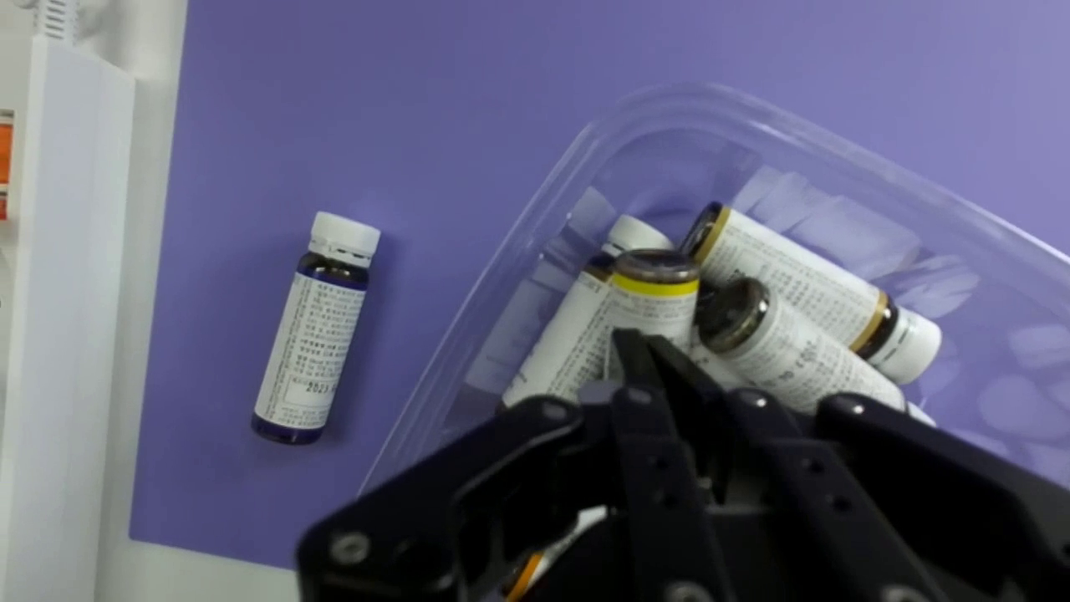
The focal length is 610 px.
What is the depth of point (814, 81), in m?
0.206
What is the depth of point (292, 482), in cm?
22.9
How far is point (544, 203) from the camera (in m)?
0.216
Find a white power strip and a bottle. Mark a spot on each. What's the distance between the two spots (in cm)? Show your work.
White power strip: at (64, 90), depth ~ 20.7 cm
Bottle: at (328, 287), depth ~ 20.2 cm
Difference in the image plane ~ 11.3 cm
Depth difference = 20.7 - 20.2 = 0.5 cm
Distance = sqrt(difference in the image plane**2 + depth difference**2) = sqrt(11.3**2 + 0.5**2) = 11.3 cm
